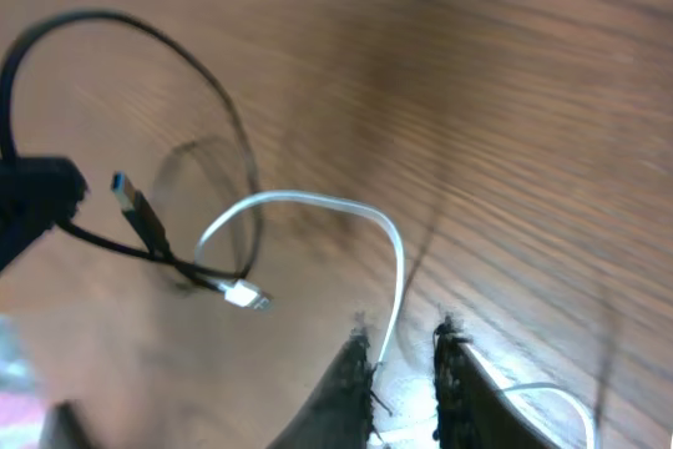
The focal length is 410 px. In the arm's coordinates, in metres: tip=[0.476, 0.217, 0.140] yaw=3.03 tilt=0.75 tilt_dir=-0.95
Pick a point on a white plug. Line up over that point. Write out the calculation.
White plug: pixel (244, 297)
Where the gripper would land: (535, 313)
Gap right in the image ≈ -0.247 m
Gap up in the image ≈ -0.005 m (measured parallel to the ground, though from here the point appears above the landing spot)
Image right, in the arm's axes = (cos(yaw), sin(yaw)) = (cos(3.03), sin(3.03)) = (-0.994, 0.111)
Image up, in the arm's axes = (-sin(yaw), cos(yaw)) = (-0.111, -0.994)
Move = gap right * image right + gap up * image up = -0.247 * (-0.994, 0.111) + (-0.005) * (-0.111, -0.994) = (0.246, -0.022) m
Target = tip + move = (0.476, 0.217) + (0.246, -0.022) = (0.722, 0.195) m
Distance to move = sqrt(0.246^2 + (-0.022)^2) = 0.247 m
Lined up before moving (within 0.02 m)? 0.247 >= 0.02, so no
